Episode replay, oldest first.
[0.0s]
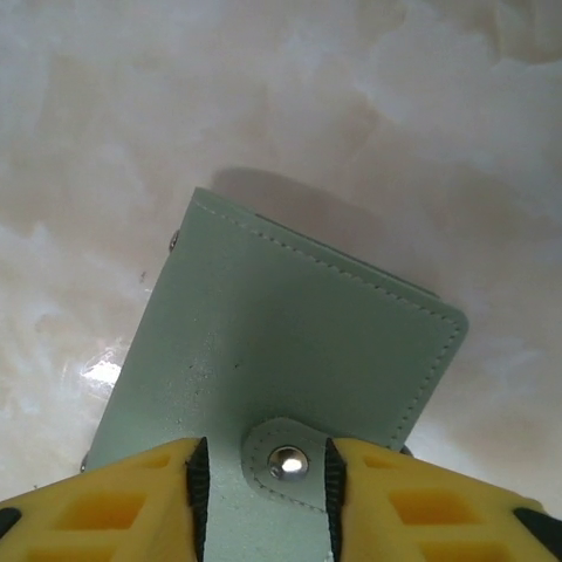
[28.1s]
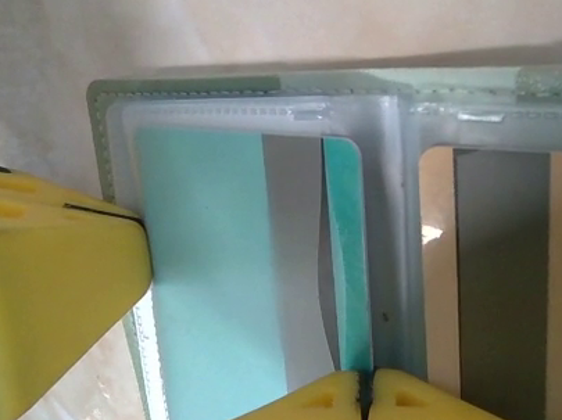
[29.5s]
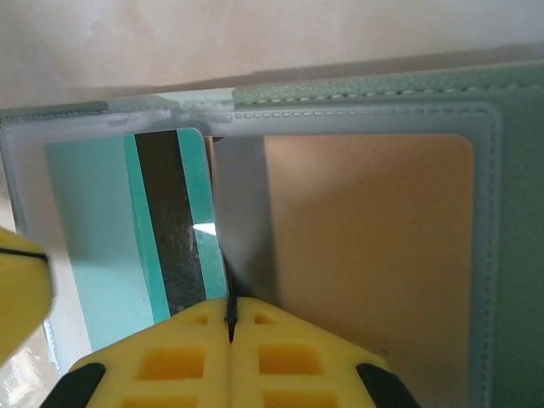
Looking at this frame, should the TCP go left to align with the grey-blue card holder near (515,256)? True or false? False
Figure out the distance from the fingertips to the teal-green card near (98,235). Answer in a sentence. From the end effector fingertips to the teal-green card near (98,235) it is 2.0 inches.
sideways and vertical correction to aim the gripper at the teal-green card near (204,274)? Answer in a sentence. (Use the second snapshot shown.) In the wrist camera view, aligning the jaws with the teal-green card near (204,274) takes a move of 1.4 inches left and 0.2 inches up.
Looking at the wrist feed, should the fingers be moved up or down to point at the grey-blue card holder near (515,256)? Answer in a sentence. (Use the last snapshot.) To point straight at the grey-blue card holder near (515,256), the robot's hand shifts in its camera picture up.
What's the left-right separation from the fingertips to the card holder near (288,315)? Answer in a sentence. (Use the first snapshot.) The arm's lateral step to align the jaws with the card holder near (288,315) is 0.2 inches right.
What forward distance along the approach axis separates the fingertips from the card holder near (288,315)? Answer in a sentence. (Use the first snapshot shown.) Projected onto the approach axis, the distance from the fingertips to the card holder near (288,315) comes to 1.1 inches.
